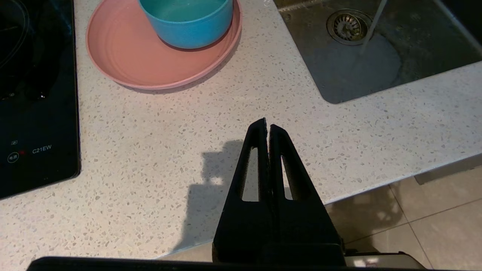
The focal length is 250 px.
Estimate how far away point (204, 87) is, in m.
0.301
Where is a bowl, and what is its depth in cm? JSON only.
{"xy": [189, 22], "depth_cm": 27.7}
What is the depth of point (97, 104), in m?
0.301
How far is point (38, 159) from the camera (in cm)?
27.3
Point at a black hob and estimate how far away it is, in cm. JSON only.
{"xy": [39, 112], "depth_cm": 29.5}
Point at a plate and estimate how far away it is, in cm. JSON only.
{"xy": [148, 65], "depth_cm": 31.7}
